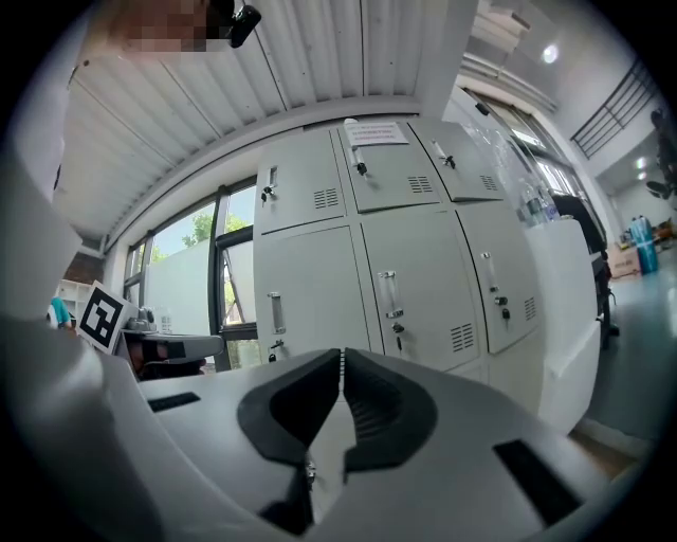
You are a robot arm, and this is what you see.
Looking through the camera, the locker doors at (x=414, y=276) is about 0.375 metres away.
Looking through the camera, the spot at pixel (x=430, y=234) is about 0.392 metres away.
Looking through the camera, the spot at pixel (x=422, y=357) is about 0.332 metres away.
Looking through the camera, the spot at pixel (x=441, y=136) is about 0.459 metres away.
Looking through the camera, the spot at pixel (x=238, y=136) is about 1.071 metres away.
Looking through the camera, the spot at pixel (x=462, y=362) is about 0.315 metres away.
